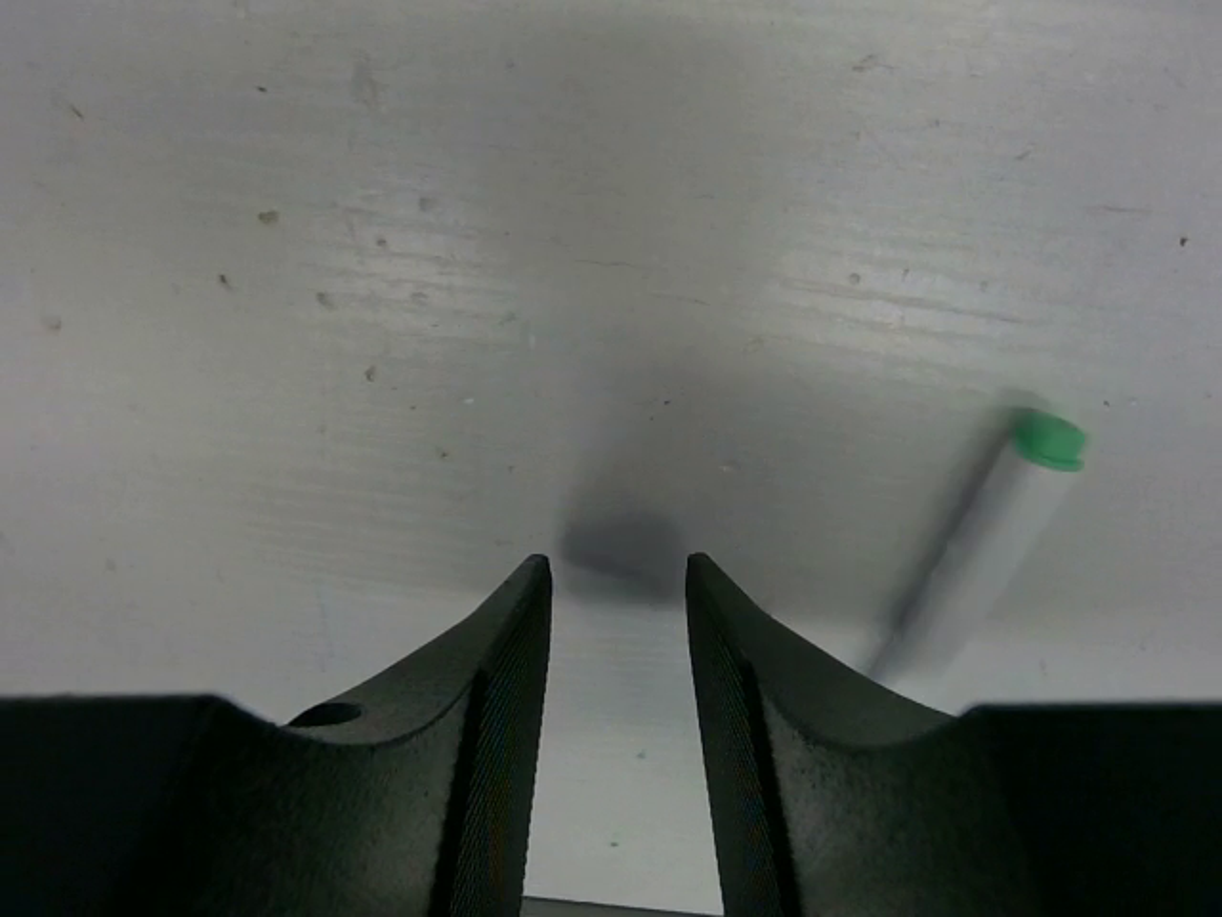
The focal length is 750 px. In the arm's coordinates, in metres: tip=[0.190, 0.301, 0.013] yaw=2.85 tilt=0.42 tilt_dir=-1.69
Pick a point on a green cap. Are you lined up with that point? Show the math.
Green cap: pixel (1045, 438)
Going straight down, the gripper lands at: (622, 538)
Offset right in the picture ≈ 0.080 m
Offset up in the picture ≈ 0.026 m
Picture right, in the arm's axes = (cos(yaw), sin(yaw)) = (cos(2.85), sin(2.85)) = (-0.958, 0.287)
Picture up, in the arm's axes = (-sin(yaw), cos(yaw)) = (-0.287, -0.958)
Move = offset right × picture right + offset up × picture up = 0.080 × (-0.958, 0.287) + 0.026 × (-0.287, -0.958) = (-0.084, -0.002) m
Goal = tip + move = (0.190, 0.301) + (-0.084, -0.002) = (0.106, 0.299) m
Length of the move = √((-0.084)² + (-0.002)²) = 0.084 m
Lined up (within 0.02 m)? 0.084 ≥ 0.02, so no
